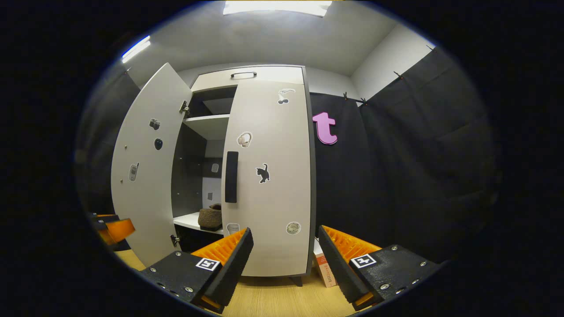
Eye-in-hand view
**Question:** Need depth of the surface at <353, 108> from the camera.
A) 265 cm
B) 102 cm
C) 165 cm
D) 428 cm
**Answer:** B

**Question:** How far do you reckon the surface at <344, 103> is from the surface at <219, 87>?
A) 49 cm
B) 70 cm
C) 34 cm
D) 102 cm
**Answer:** D

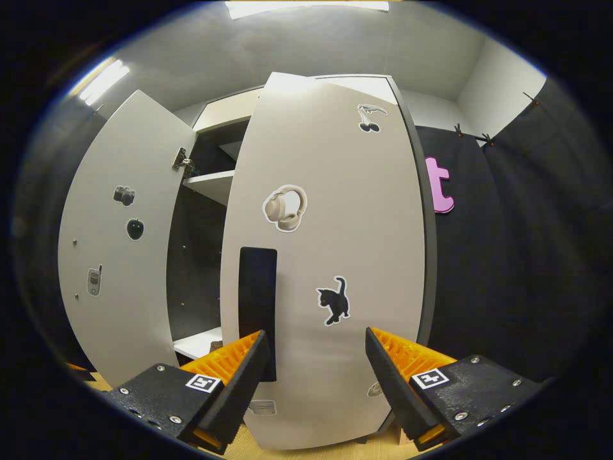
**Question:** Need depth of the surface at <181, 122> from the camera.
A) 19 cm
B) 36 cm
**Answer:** B

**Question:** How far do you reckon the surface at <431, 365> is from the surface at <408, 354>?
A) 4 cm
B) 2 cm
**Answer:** B

